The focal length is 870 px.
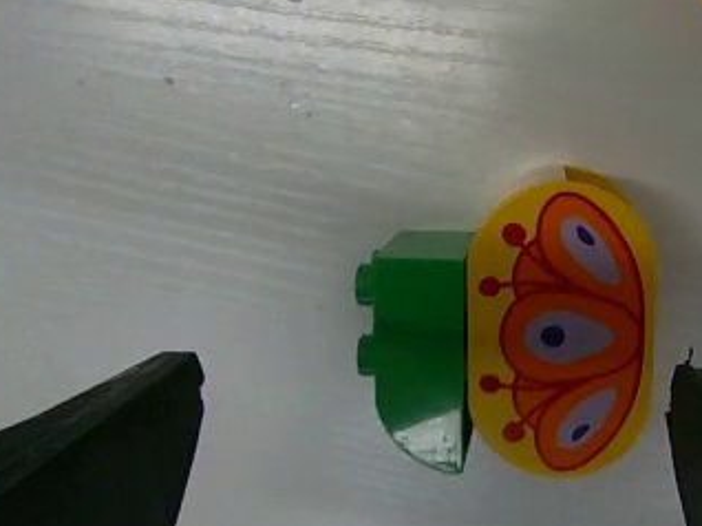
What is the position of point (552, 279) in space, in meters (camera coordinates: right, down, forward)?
(0.041, 0.003, 0.173)

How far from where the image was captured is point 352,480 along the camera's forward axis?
22.8 centimetres

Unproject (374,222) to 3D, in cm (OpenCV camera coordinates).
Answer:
(0.6, -1.0, 21.2)

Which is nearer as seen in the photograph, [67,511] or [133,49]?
[67,511]

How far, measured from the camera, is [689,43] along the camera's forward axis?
7.40 inches

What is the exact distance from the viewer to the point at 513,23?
0.642 ft

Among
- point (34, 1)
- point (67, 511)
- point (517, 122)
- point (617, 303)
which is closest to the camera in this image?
point (67, 511)

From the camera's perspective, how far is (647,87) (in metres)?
0.192

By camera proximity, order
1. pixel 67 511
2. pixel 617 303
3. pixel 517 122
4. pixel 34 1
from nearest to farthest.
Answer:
pixel 67 511 → pixel 617 303 → pixel 517 122 → pixel 34 1

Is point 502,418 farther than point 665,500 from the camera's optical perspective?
No

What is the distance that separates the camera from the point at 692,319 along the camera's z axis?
0.200 m

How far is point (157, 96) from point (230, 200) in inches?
1.19

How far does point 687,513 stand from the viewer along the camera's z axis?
0.130 m

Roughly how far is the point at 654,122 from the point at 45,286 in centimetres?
15.8

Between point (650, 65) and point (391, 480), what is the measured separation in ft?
0.399

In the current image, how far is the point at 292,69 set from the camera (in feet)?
0.687

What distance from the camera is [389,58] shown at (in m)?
0.204

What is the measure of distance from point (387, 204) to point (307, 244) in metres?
0.022

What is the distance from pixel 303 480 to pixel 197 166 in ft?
0.280

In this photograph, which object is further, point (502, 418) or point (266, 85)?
point (266, 85)

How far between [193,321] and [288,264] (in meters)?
0.030

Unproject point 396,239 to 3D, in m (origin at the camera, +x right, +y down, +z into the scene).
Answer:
(0.011, -0.005, 0.204)

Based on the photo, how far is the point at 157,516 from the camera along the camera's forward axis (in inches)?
5.41
